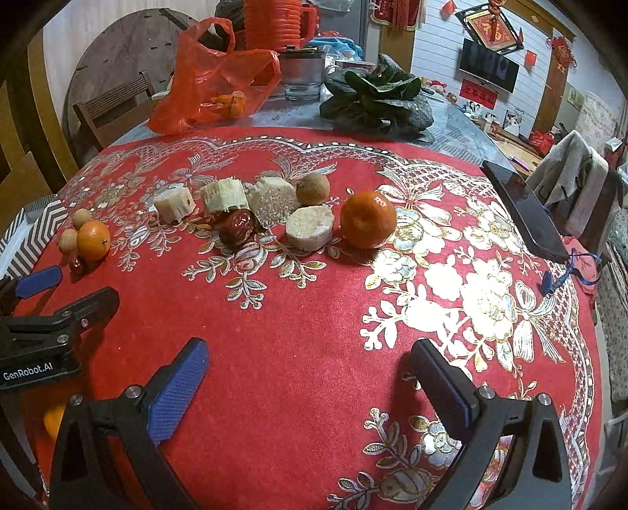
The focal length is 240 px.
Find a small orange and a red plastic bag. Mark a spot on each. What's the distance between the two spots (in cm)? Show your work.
Small orange: pixel (367, 216), depth ≈ 13.4 cm
Red plastic bag: pixel (206, 75), depth ≈ 21.1 cm
Gap in the image plane ≈ 27.6 cm
Depth gap = 21.1 - 13.4 = 7.7 cm
Total distance = sqrt(gap in the image plane^2 + depth gap^2) = sqrt(27.6^2 + 7.7^2) = 28.7 cm
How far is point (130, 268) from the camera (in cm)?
14.4
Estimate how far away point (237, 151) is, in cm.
24.1
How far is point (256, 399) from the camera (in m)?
0.10
